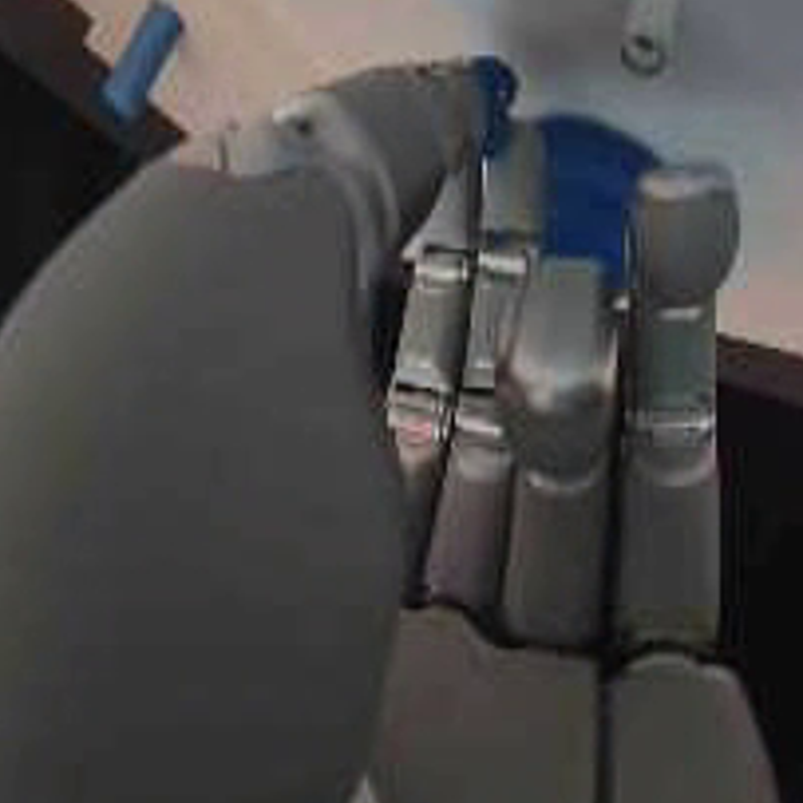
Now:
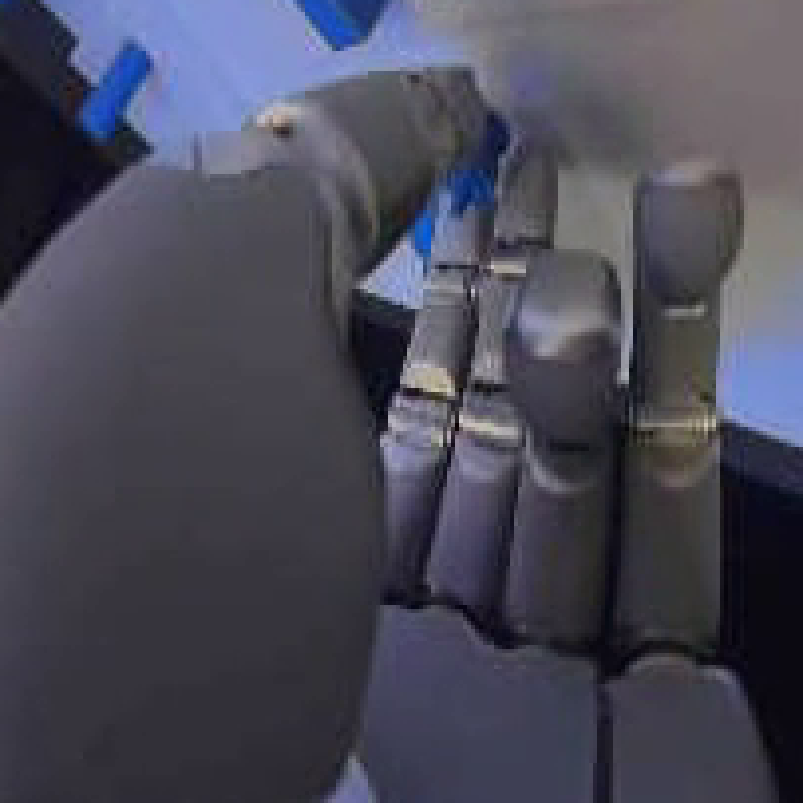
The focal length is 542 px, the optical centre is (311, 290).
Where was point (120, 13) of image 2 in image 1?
out of view
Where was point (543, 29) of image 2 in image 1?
out of view
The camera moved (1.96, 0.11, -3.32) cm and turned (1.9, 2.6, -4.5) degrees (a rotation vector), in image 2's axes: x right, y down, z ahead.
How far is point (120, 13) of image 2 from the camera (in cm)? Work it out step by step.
Same point in image 1: out of view, so can't triangulate
Estimated depth: about 23.5 cm
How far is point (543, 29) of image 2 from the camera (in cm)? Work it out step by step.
Same point in image 1: out of view, so can't triangulate
Estimated depth: about 10.2 cm
